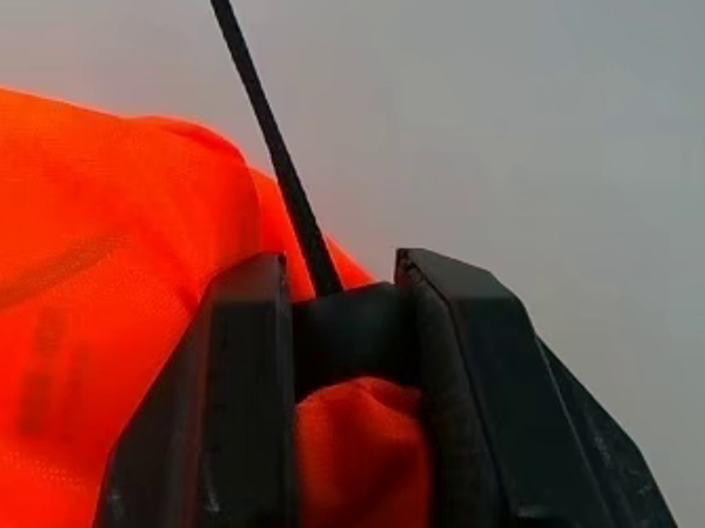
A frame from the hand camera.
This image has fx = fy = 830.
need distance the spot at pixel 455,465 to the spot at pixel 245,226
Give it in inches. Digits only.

1.7

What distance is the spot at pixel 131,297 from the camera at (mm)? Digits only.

102

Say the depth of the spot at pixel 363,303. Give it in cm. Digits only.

8.7

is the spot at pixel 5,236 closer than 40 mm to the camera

no

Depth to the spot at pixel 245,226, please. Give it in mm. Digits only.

103

